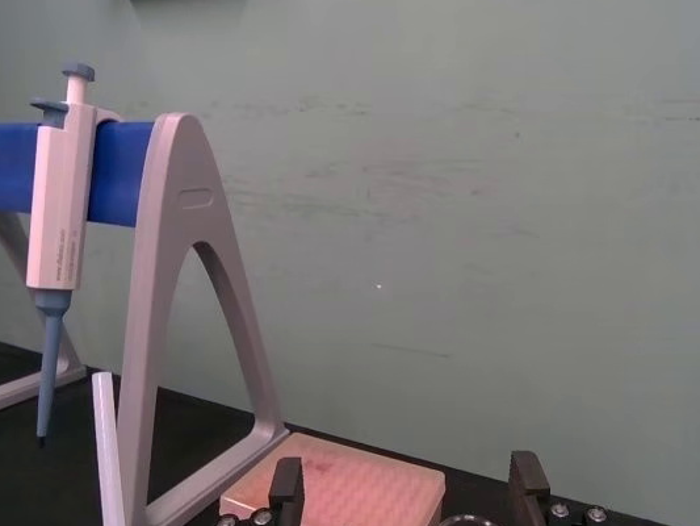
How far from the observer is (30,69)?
963 millimetres

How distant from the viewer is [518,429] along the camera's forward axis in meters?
0.664

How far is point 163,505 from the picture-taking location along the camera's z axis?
0.350 metres

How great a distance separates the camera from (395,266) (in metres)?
0.701

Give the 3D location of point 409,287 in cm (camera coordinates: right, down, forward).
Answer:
(8.0, 3.3, 69.9)

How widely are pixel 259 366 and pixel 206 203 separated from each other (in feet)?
0.455

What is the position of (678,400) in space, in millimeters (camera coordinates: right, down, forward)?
(377, 157, 564)

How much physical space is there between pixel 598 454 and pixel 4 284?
47.58 inches

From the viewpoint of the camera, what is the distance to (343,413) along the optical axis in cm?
79.6

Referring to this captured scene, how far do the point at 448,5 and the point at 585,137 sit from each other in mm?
217

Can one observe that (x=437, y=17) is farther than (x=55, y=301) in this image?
Yes

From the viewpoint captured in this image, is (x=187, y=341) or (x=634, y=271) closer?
(x=634, y=271)

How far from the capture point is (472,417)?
27.25 inches

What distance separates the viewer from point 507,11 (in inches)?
22.53

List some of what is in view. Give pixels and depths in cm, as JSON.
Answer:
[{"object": "rod", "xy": [110, 478], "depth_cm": 17.9}]

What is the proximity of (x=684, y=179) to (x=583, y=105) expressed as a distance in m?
0.131

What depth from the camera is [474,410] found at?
689 millimetres

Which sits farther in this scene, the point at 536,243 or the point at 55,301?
the point at 536,243
